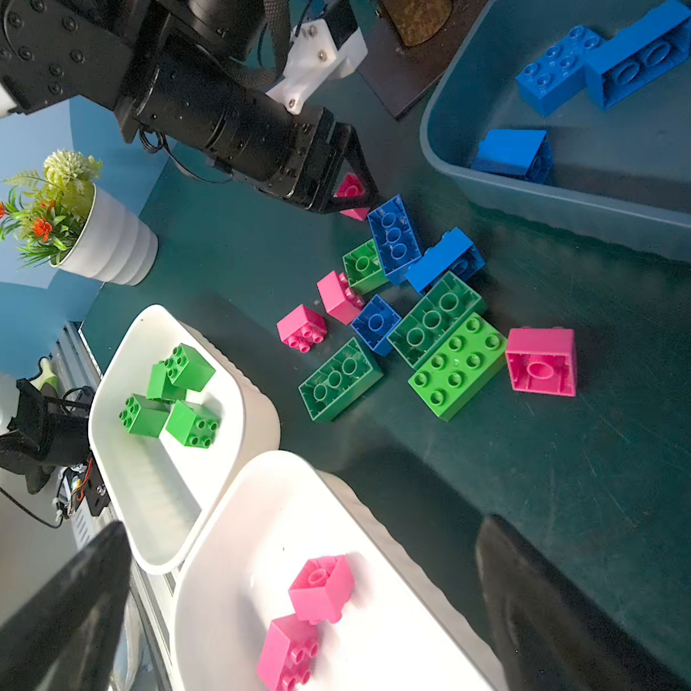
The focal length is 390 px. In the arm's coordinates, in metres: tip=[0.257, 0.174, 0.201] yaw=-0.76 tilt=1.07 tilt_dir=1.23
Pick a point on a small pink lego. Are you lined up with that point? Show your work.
Small pink lego: at (540, 349)
Spot straight below the gripper: (484, 529)
Gap right in the picture ≈ 0.056 m
Gap up in the picture ≈ 0.083 m
Picture right, in the arm's axes = (cos(yaw), sin(yaw)) = (cos(-0.76), sin(-0.76)) = (0.725, -0.689)
Picture up, in the arm's axes = (-sin(yaw), cos(yaw)) = (0.689, 0.725)
Move = gap right × picture right + gap up × picture up = 0.056 × (0.725, -0.689) + 0.083 × (0.689, 0.725) = (0.098, 0.022) m
New position = tip + move = (0.257, 0.174) + (0.098, 0.022) = (0.355, 0.196) m
Length of the move = √(0.098² + 0.022²) = 0.100 m
Lined up (within 0.02 m)? 0.100 ≥ 0.02, so no
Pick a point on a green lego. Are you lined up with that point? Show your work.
Green lego: at (348, 372)
Spot straight below the gripper: (484, 529)
Gap right in the picture ≈ -0.076 m
Gap up in the picture ≈ 0.104 m
Picture right, in the arm's axes = (cos(yaw), sin(yaw)) = (cos(-0.76), sin(-0.76)) = (0.725, -0.689)
Picture up, in the arm's axes = (-sin(yaw), cos(yaw)) = (0.689, 0.725)
Move = gap right × picture right + gap up × picture up = -0.076 × (0.725, -0.689) + 0.104 × (0.689, 0.725) = (0.017, 0.128) m
New position = tip + move = (0.257, 0.174) + (0.017, 0.128) = (0.274, 0.302) m
Length of the move = √(0.017² + 0.128²) = 0.129 m
Lined up (within 0.02 m)? 0.129 ≥ 0.02, so no
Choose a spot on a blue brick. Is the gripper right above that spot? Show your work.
Blue brick: at (551, 80)
Spot straight below the gripper: (484, 529)
Gap right in the picture ≈ 0.109 m
Gap up in the picture ≈ 0.263 m
Picture right, in the arm's axes = (cos(yaw), sin(yaw)) = (cos(-0.76), sin(-0.76)) = (0.725, -0.689)
Picture up, in the arm's axes = (-sin(yaw), cos(yaw)) = (0.689, 0.725)
Move = gap right × picture right + gap up × picture up = 0.109 × (0.725, -0.689) + 0.263 × (0.689, 0.725) = (0.260, 0.116) m
New position = tip + move = (0.257, 0.174) + (0.260, 0.116) = (0.517, 0.290) m
Length of the move = √(0.260² + 0.116²) = 0.285 m
Lined up (within 0.02 m)? 0.285 ≥ 0.02, so no
